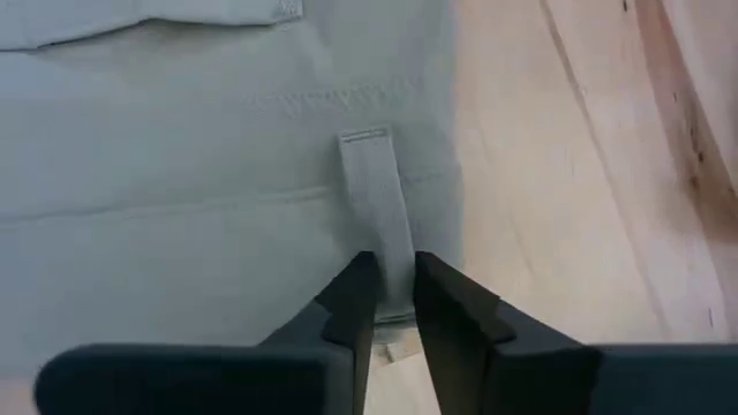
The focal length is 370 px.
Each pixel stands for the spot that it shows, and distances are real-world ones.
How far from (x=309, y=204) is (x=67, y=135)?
9.3cm

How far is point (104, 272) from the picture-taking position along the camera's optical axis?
13.7 cm

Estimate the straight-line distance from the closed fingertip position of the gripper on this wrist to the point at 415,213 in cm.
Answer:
3.8

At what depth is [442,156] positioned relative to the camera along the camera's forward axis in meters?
0.147

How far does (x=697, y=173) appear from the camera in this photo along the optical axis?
15.3 cm

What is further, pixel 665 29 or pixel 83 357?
pixel 665 29

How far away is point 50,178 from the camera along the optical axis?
5.33 inches

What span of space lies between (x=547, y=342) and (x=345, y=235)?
0.287 feet

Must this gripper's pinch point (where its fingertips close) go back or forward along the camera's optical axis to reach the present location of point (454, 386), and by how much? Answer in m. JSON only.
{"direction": "back", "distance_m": 0.036}

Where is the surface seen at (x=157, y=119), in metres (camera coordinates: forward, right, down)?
(0.139, -0.079, -0.034)

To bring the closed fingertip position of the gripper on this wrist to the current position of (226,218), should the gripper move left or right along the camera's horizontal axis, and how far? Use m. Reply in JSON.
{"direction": "left", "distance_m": 0.064}

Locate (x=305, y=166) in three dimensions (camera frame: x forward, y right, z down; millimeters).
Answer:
(142, -24, -16)

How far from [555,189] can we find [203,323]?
0.478ft

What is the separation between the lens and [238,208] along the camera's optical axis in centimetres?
14.1

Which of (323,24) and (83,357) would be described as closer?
(83,357)

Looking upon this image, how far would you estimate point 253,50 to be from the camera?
14.1cm

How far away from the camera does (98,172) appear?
0.137m

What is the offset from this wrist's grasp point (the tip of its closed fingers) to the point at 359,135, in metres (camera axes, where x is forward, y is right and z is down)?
(0.030, -0.014, -0.046)

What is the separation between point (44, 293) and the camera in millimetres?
135

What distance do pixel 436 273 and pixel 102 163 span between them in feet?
0.423

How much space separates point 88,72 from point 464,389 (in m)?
0.164

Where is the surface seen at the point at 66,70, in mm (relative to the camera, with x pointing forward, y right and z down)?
(137, -112, -51)

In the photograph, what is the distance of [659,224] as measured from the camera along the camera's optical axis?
151mm

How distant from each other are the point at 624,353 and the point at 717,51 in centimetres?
18.8

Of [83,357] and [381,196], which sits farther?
[381,196]
